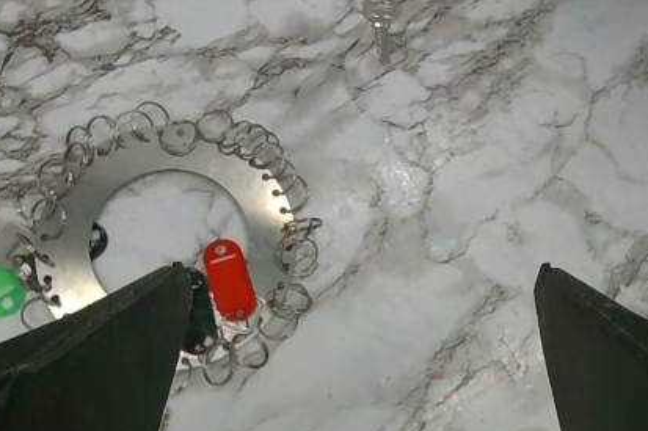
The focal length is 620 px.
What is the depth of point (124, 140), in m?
0.35
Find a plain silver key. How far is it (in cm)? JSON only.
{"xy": [377, 3], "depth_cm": 42.0}
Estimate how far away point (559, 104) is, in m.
0.44
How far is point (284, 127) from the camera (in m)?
0.38
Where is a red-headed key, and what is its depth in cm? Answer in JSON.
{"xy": [231, 284], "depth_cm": 34.4}
